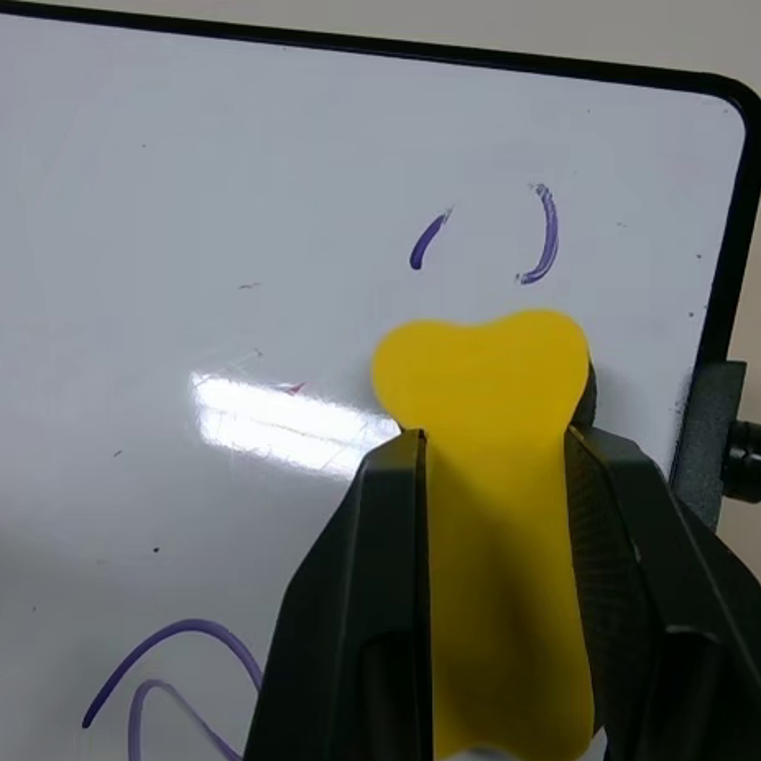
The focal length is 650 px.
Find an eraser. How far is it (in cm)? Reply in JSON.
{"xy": [488, 495], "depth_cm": 9.9}
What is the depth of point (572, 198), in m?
0.131
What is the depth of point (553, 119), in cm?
13.6
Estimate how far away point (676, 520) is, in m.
0.071
